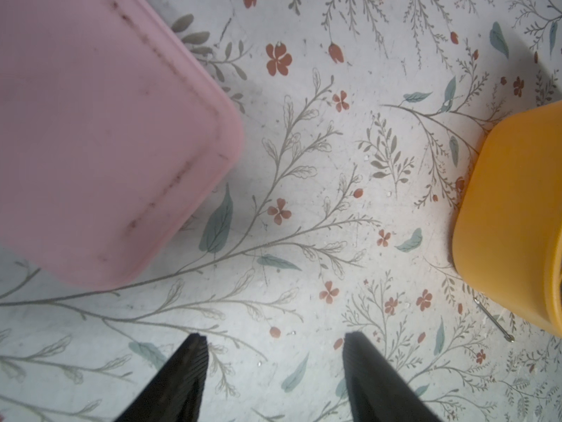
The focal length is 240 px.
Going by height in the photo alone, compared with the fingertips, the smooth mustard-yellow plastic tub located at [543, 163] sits higher.
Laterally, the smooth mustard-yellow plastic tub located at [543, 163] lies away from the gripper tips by 17 centimeters right.
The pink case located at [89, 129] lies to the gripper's left.
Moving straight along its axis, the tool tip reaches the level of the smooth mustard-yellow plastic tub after 8 centimeters.
